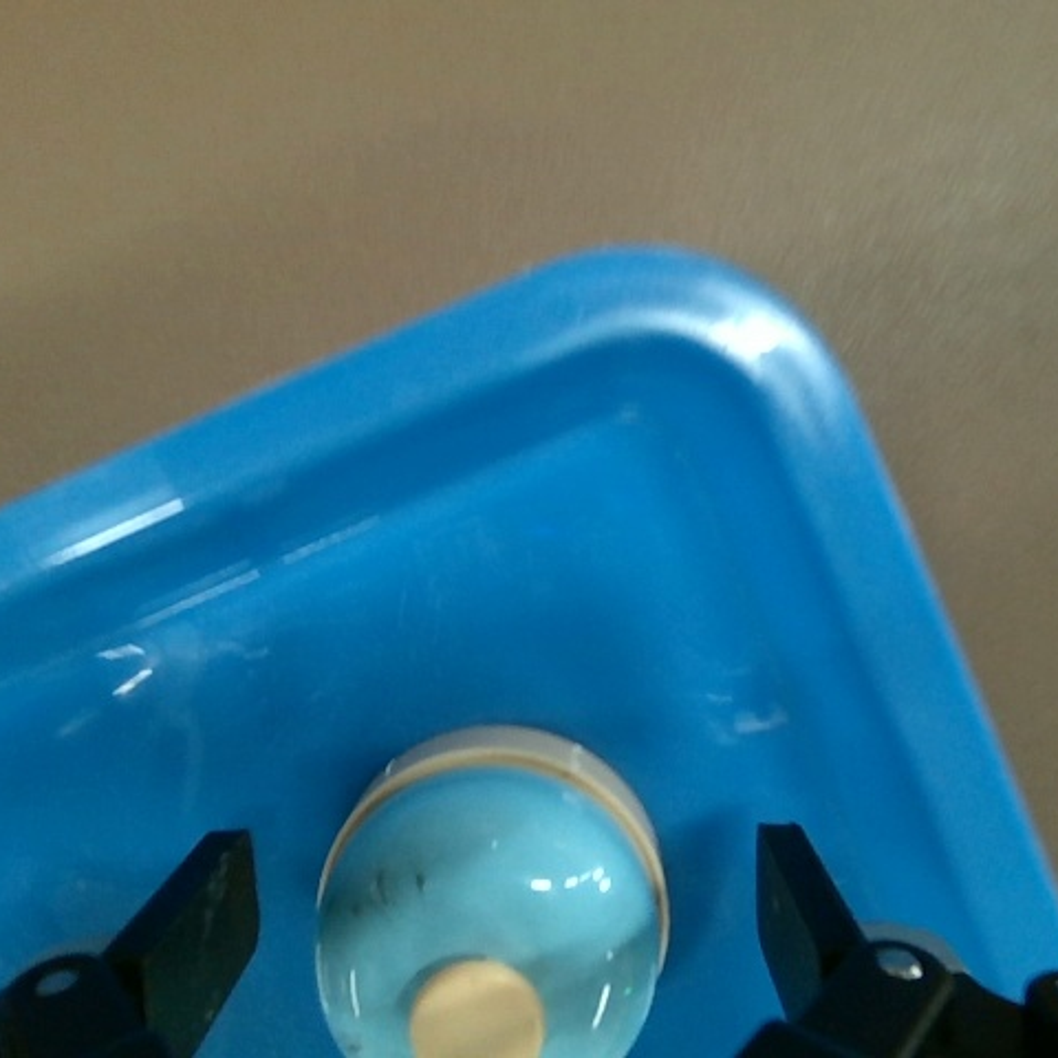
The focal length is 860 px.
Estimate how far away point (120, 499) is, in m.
0.132
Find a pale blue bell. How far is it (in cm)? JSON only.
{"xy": [494, 891], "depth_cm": 13.0}
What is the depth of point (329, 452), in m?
0.134
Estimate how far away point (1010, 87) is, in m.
0.161
